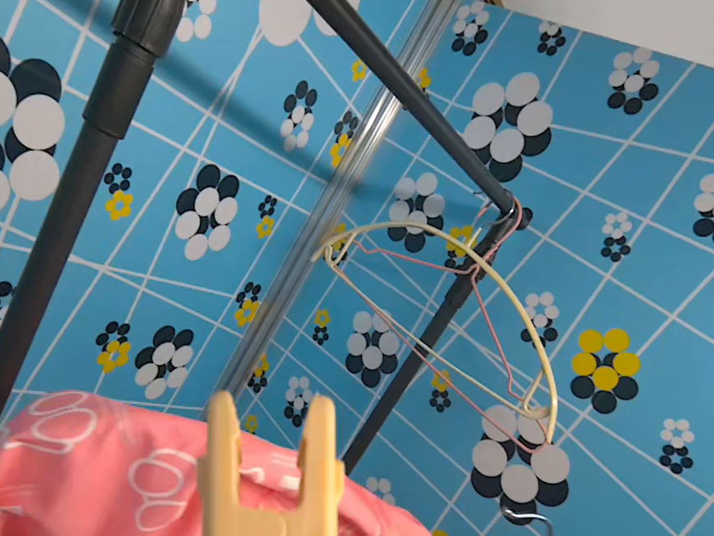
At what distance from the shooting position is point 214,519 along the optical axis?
82mm

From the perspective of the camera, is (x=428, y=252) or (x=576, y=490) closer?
(x=576, y=490)

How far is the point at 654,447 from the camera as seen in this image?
723mm

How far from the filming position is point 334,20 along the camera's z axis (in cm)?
40.7

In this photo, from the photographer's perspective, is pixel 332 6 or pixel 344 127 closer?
pixel 332 6

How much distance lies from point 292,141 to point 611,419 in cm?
56.6

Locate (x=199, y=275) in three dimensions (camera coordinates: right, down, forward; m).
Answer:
(-0.253, 0.010, 0.857)

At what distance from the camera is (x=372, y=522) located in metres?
0.292

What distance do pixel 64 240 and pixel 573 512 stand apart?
0.696m

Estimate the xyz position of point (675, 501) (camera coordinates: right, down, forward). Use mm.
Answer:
(360, 259, 702)

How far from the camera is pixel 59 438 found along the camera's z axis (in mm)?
216

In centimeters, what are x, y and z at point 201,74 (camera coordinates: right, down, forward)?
(-20.0, -22.7, 69.8)

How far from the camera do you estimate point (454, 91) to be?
0.943 m

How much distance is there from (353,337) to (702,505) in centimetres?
48.9

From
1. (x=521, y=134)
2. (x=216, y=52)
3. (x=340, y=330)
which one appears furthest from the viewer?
(x=340, y=330)

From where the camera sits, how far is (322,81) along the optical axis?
87.4 cm

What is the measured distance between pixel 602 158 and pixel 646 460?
362 mm

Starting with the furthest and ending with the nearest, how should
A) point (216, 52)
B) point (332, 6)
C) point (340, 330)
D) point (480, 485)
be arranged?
point (340, 330) → point (480, 485) → point (216, 52) → point (332, 6)

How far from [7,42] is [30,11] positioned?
3.6 centimetres

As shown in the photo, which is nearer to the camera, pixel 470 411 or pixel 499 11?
pixel 470 411

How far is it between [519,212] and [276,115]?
0.358 m

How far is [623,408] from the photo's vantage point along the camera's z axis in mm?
746

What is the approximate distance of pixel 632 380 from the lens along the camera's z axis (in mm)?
749
